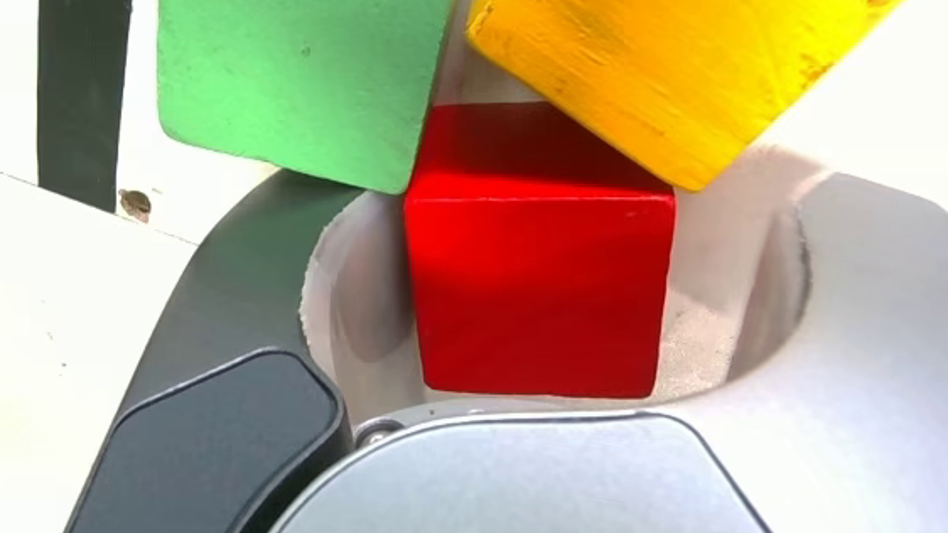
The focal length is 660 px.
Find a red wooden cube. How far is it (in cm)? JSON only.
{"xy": [538, 296], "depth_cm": 10.5}
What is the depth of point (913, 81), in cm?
11.9
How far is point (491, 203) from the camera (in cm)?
9.8
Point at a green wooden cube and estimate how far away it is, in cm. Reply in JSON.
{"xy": [297, 26], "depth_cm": 8.8}
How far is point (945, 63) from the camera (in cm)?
11.7
